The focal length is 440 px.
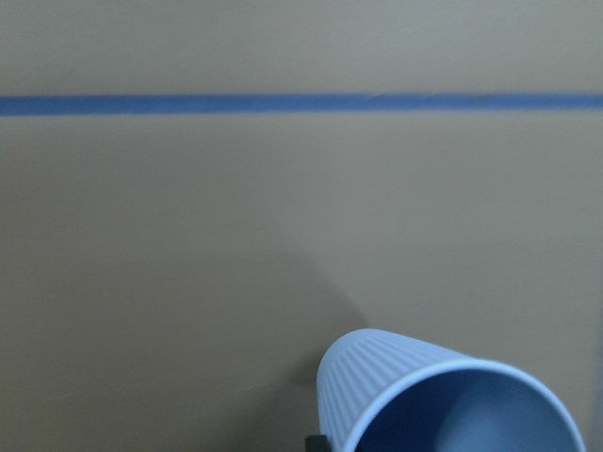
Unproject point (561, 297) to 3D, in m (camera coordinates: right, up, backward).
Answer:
(0.172, -0.046, -0.291)

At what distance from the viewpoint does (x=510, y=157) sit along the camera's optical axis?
27.9 cm

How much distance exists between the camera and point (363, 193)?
0.27 meters

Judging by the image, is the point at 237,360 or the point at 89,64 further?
the point at 237,360

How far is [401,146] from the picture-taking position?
10.63 inches

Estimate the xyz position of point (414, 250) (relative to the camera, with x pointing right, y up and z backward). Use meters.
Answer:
(0.070, -0.013, -0.273)

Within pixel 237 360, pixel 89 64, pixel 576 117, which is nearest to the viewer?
pixel 89 64

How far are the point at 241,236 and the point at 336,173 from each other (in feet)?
0.23

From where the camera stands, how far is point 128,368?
9.88 inches

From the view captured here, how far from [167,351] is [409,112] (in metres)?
0.20

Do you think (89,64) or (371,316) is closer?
(89,64)

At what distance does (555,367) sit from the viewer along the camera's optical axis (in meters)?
0.29

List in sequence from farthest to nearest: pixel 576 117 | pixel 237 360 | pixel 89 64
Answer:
pixel 576 117 → pixel 237 360 → pixel 89 64

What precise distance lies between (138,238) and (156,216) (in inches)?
0.64

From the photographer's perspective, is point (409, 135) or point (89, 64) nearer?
point (89, 64)

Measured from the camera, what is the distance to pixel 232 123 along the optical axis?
253mm

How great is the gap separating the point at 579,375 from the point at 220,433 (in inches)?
9.53

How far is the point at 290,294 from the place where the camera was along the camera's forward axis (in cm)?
26.6

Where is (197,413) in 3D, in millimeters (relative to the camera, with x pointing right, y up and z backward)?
(-62, -110, -260)

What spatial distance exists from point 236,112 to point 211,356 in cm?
14.5

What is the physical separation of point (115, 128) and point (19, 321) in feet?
0.39

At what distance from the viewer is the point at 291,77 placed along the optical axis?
0.26 m

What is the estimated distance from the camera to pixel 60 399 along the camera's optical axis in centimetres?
24.6
